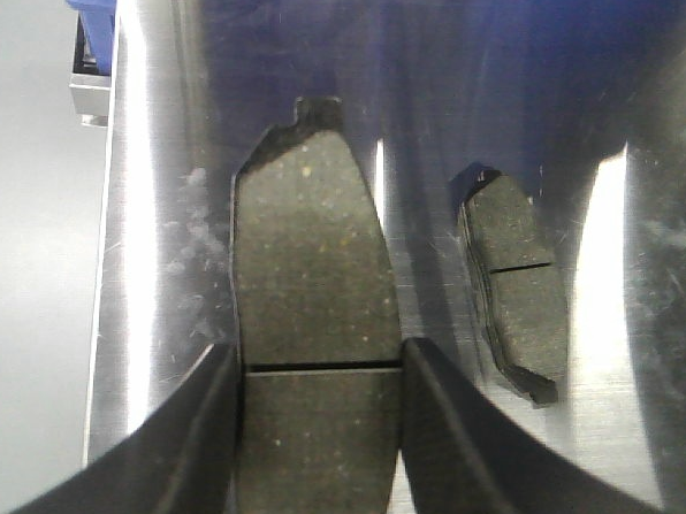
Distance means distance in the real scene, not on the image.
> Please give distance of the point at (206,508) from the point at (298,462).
Around 33 mm
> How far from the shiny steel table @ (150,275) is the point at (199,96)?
Around 99 mm
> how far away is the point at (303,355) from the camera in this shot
Around 115 mm
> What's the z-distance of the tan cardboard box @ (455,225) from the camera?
Not in this picture
